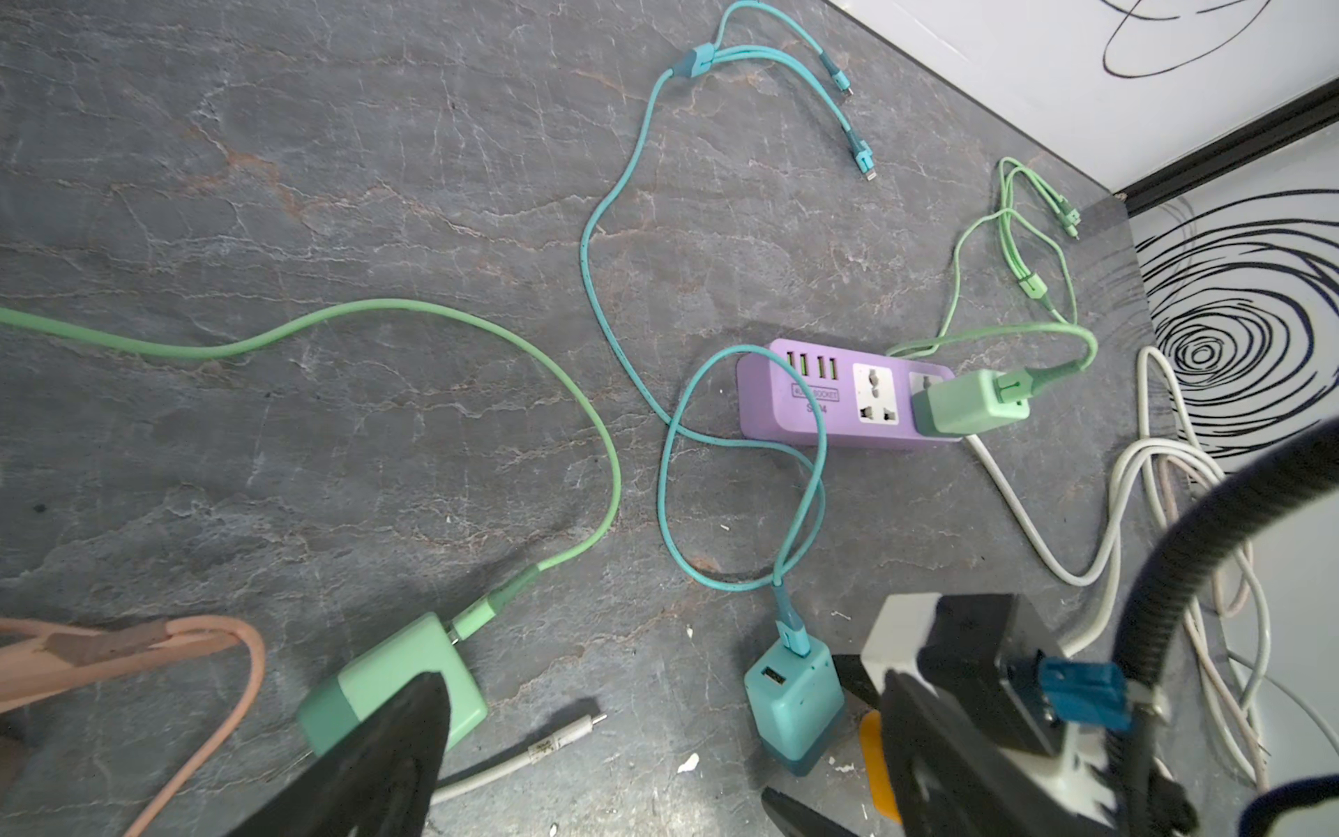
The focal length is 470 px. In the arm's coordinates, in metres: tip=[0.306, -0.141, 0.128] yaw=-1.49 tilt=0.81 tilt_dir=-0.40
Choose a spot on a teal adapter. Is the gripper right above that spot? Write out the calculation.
Teal adapter: at (797, 702)
Where the gripper would land: (532, 615)
Error right in the image ≈ 0.112 m
Error up in the image ≈ -0.037 m
Image right, in the arm's axes = (cos(yaw), sin(yaw)) = (cos(-1.49), sin(-1.49)) = (0.081, -0.997)
Image up, in the arm's axes = (-sin(yaw), cos(yaw)) = (0.997, 0.081)
Move = error right × image right + error up × image up = 0.112 × (0.081, -0.997) + (-0.037) × (0.997, 0.081) = (-0.028, -0.115) m
Target = tip + move = (0.306, -0.141) + (-0.028, -0.115) = (0.278, -0.256) m
Distance to move = √((-0.028)² + (-0.115)²) = 0.118 m
Lined up (within 0.02 m)? 0.118 ≥ 0.02, so no
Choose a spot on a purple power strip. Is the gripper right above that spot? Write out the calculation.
Purple power strip: at (862, 385)
Where the gripper would land: (532, 615)
Error right in the image ≈ 0.180 m
Error up in the image ≈ 0.113 m
Image right, in the arm's axes = (cos(yaw), sin(yaw)) = (cos(-1.49), sin(-1.49)) = (0.081, -0.997)
Image up, in the arm's axes = (-sin(yaw), cos(yaw)) = (0.997, 0.081)
Move = error right × image right + error up × image up = 0.180 × (0.081, -0.997) + 0.113 × (0.997, 0.081) = (0.127, -0.170) m
Target = tip + move = (0.306, -0.141) + (0.127, -0.170) = (0.433, -0.311) m
Distance to move = √(0.127² + (-0.170)²) = 0.212 m
Lined up (within 0.02 m)? 0.212 ≥ 0.02, so no
